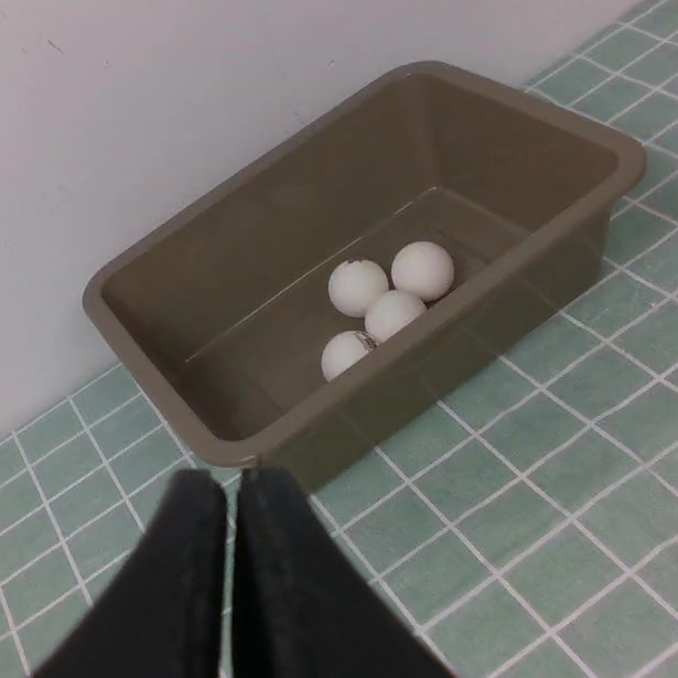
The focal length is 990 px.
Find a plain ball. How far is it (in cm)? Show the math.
Location: (420, 268)
Edge pixels: (413, 294), (435, 244)
Size in pixels = √((435 − 413)² + (294 − 244)²) = 55 px
Physical size ≈ 3.5 cm
Distance from the camera = focal length × physical size ÷ size in pixels = 990 × 3.5 ÷ 55 = 63.0 cm
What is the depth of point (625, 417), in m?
0.550
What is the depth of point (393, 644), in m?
0.078
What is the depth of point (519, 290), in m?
0.562
